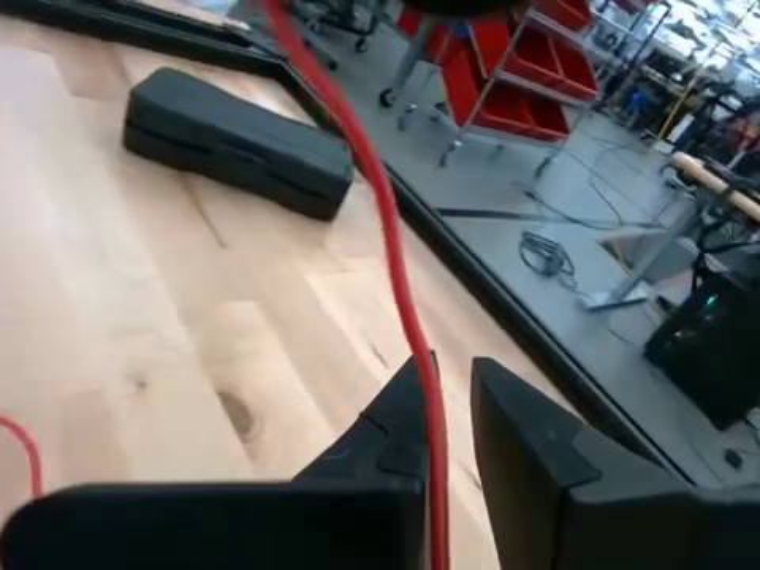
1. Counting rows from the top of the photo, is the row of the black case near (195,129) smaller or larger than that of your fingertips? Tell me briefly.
The row number is smaller for the black case near (195,129).
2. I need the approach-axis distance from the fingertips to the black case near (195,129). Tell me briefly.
Approx. 26.1 cm.
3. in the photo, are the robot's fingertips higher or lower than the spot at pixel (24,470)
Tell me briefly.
In the photo, the robot's fingertips appear higher than the spot at pixel (24,470).
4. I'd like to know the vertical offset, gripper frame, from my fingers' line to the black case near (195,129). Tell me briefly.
Nudge it 3.5 cm up.
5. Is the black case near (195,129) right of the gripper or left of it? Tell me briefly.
Left, judging by the image.
